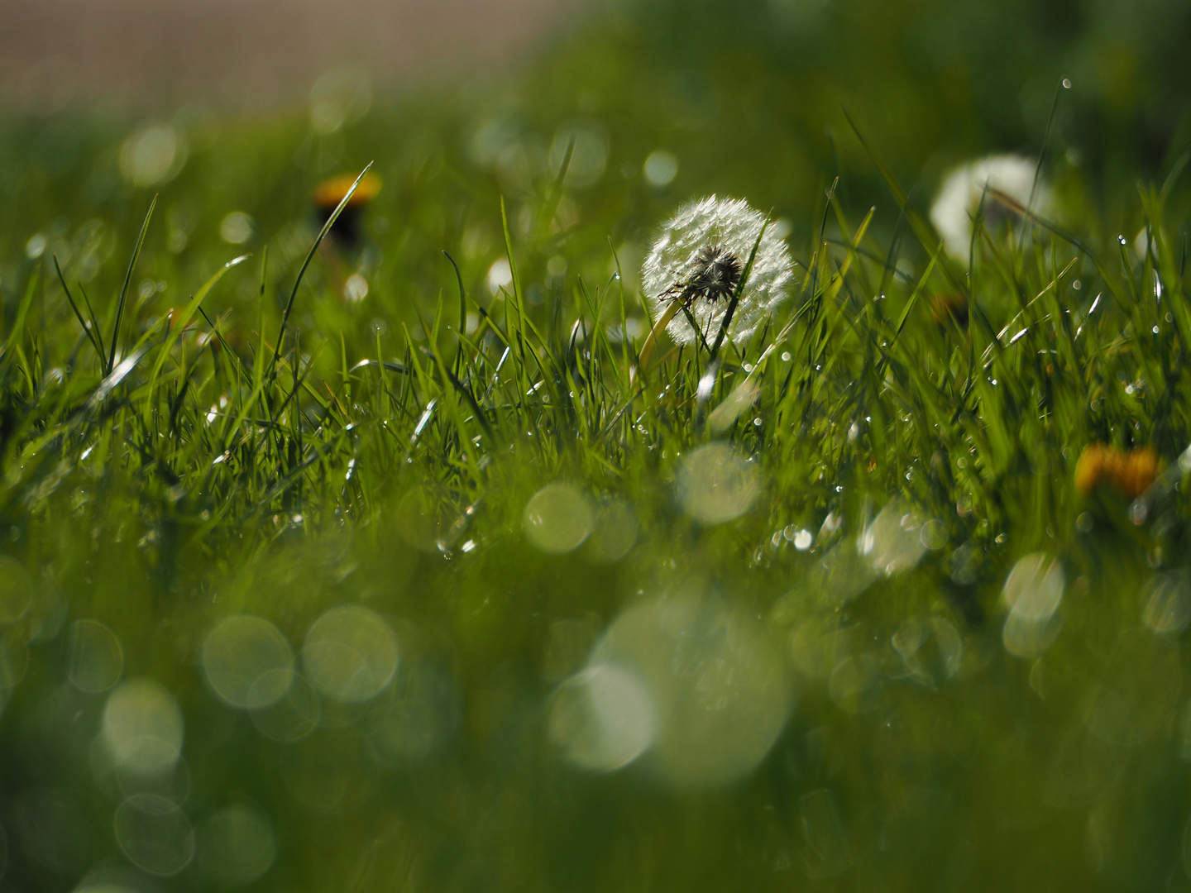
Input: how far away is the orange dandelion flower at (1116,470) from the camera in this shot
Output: 54.7 cm
